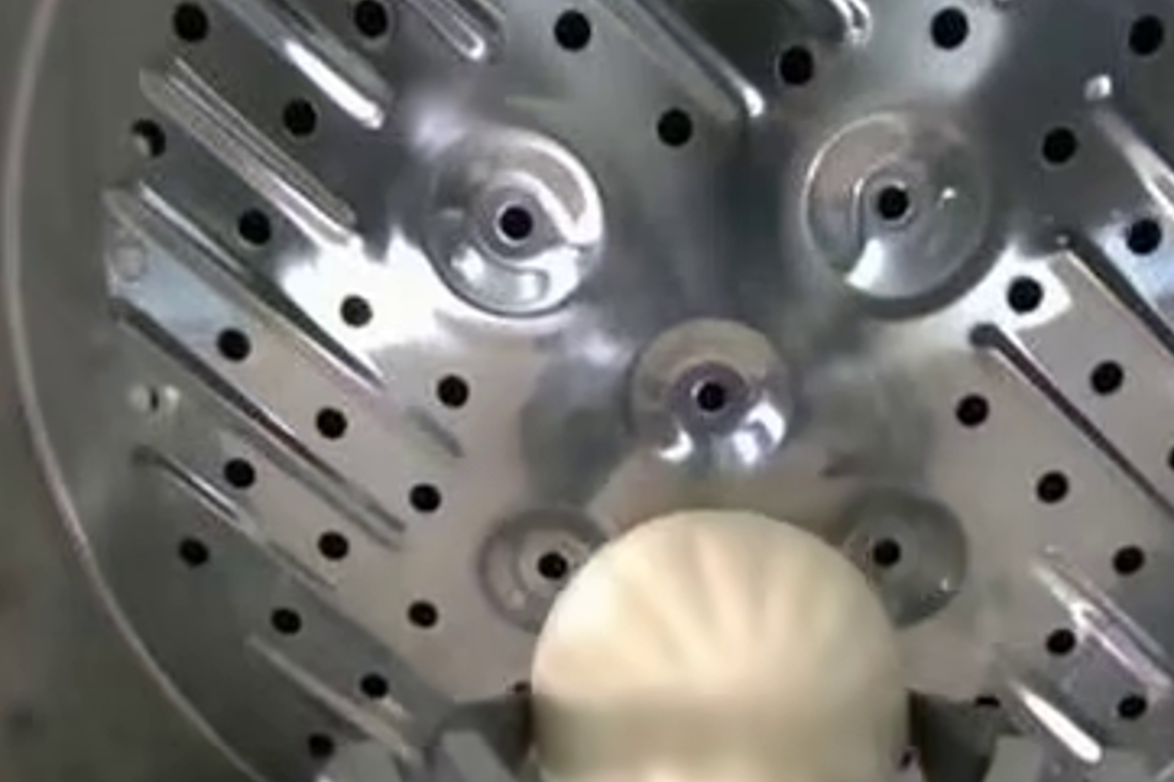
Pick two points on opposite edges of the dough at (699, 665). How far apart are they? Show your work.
Real size: about 7.9 cm
Endpoints: (536, 665), (899, 665)
Apparent size = 899 - 536 = 363 px
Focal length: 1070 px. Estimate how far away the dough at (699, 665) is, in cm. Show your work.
Depth = focal length * real size / apparent size = 1070 * 7.9 / 363 = 23.3 cm
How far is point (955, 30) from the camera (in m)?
0.19
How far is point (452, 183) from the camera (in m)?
0.20
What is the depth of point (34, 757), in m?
0.20
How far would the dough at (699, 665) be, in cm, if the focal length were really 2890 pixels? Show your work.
Depth = focal length * real size / apparent size = 2890 * 7.9 / 363 = 62.9 cm
